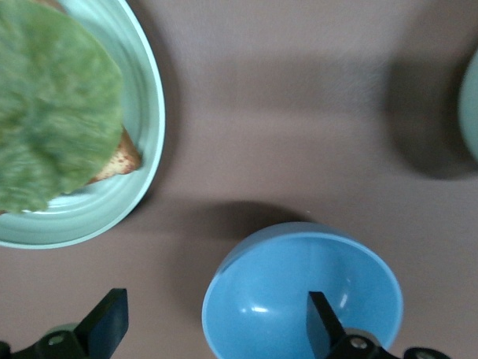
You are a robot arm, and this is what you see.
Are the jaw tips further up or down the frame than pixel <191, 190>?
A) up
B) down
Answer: B)
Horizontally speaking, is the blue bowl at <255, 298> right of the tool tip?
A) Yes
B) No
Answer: A)
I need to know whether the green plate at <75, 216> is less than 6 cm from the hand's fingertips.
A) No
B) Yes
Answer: A)
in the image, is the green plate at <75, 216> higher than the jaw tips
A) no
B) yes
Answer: B)
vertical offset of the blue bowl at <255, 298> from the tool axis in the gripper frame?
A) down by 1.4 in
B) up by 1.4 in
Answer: A)
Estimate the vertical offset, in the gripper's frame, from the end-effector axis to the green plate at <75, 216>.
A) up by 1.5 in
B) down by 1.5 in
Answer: A)
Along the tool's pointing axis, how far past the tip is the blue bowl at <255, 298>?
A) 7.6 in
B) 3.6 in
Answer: B)
